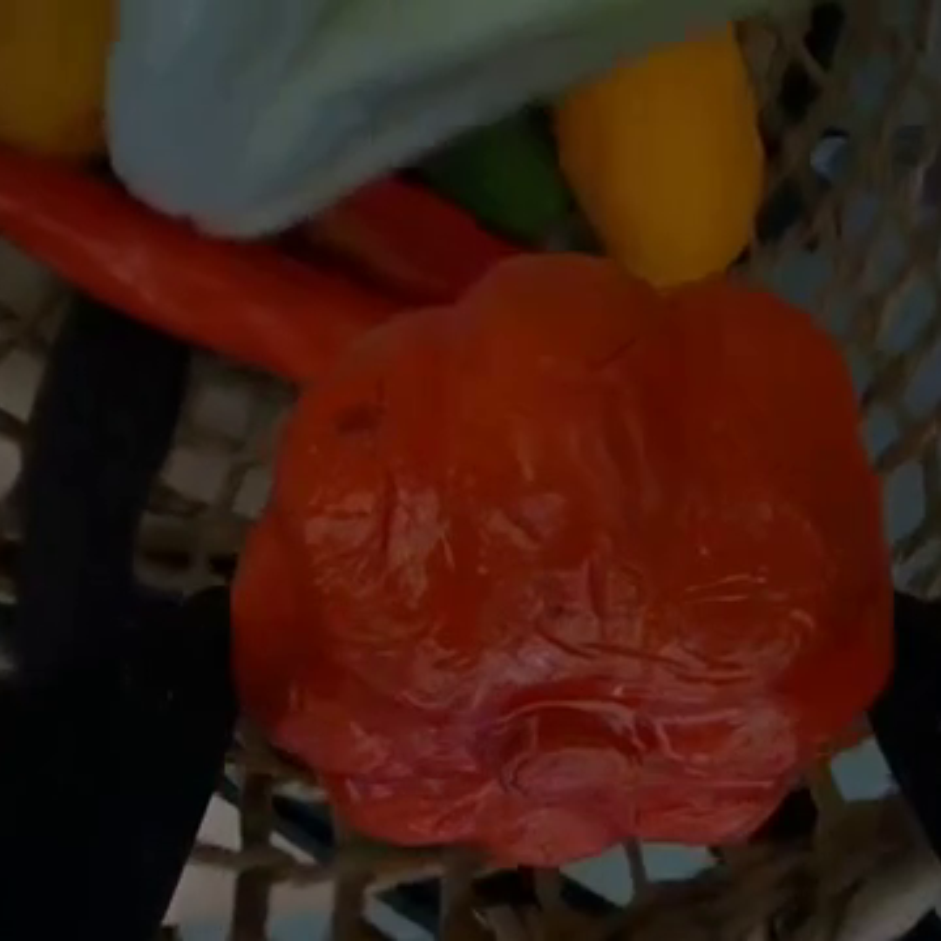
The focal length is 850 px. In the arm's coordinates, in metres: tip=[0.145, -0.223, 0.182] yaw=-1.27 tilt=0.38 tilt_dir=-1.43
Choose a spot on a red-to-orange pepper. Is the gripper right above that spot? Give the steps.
Red-to-orange pepper: at (565, 597)
Where the gripper would land: (559, 625)
Gap right in the picture ~ -0.007 m
Gap up in the picture ~ 0.015 m
Picture right, in the arm's axes = (cos(yaw), sin(yaw)) = (cos(-1.27), sin(-1.27)) = (0.296, -0.955)
Picture up, in the arm's axes = (-sin(yaw), cos(yaw)) = (0.955, 0.296)
Move = gap right * picture right + gap up * picture up = -0.007 * (0.296, -0.955) + 0.015 * (0.955, 0.296) = (0.012, 0.011) m
New position = tip + move = (0.145, -0.223) + (0.012, 0.011) = (0.157, -0.212) m
Length of the move = sqrt(0.012**2 + 0.011**2) = 0.016 m
Lined up (within 0.02 m)? 0.016 < 0.02, so yes
